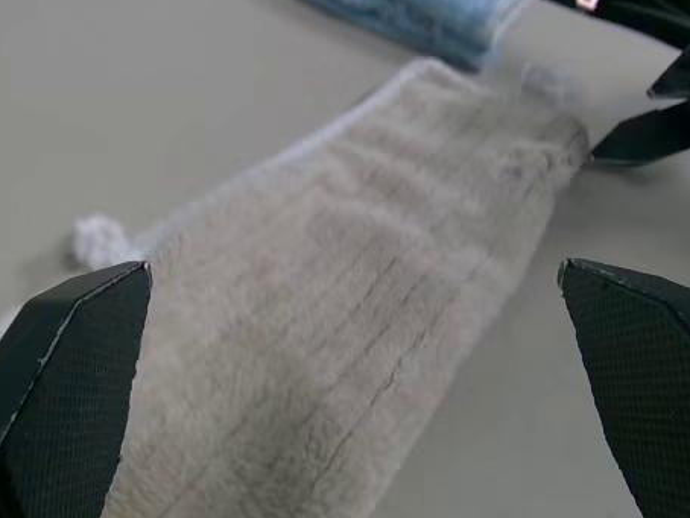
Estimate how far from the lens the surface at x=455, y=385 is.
7.5 in
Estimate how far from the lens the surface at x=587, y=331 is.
3.9 in
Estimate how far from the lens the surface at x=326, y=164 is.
10.3 in
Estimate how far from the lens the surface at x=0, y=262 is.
6.9 in
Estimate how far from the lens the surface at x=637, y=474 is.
3.3 in
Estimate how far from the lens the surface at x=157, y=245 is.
7.6 in
